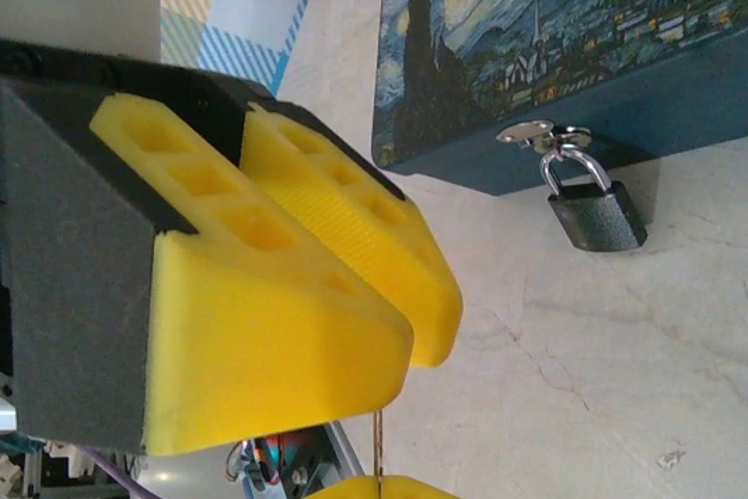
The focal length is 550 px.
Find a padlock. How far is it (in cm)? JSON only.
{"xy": [597, 213], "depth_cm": 21.4}
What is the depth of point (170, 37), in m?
0.568
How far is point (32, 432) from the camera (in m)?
0.092
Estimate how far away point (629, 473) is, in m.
0.216
